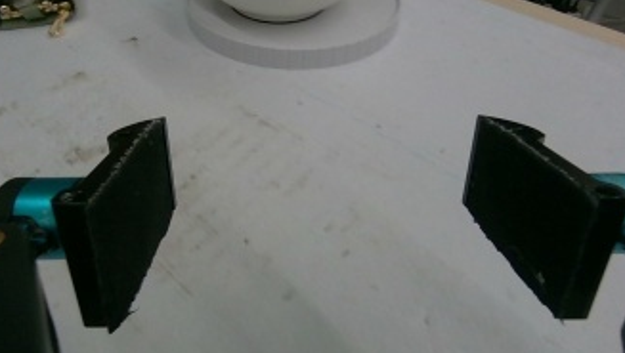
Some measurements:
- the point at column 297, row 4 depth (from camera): 10.3 inches
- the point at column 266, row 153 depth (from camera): 8.8 inches
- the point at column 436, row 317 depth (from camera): 6.7 inches
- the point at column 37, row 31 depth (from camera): 11.5 inches
